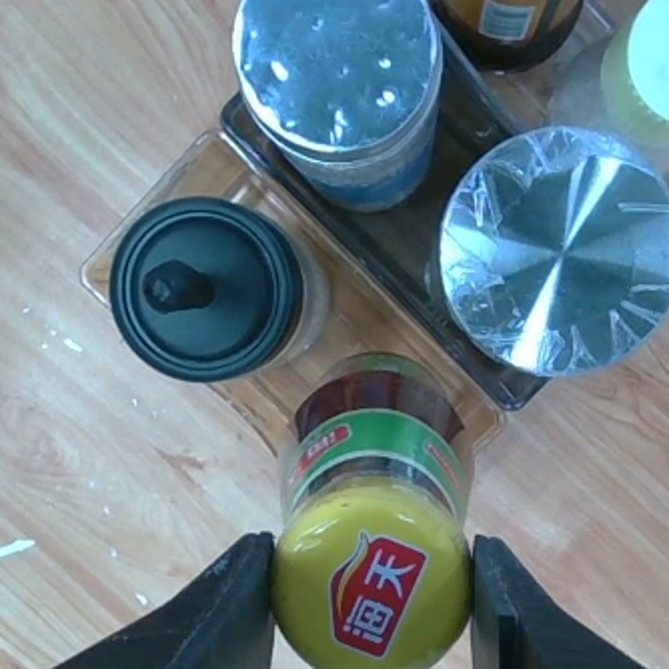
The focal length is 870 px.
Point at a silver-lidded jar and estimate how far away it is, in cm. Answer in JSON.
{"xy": [337, 35], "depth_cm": 23.2}
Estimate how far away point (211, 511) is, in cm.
41.2
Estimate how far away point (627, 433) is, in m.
0.405
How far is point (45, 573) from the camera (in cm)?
41.8
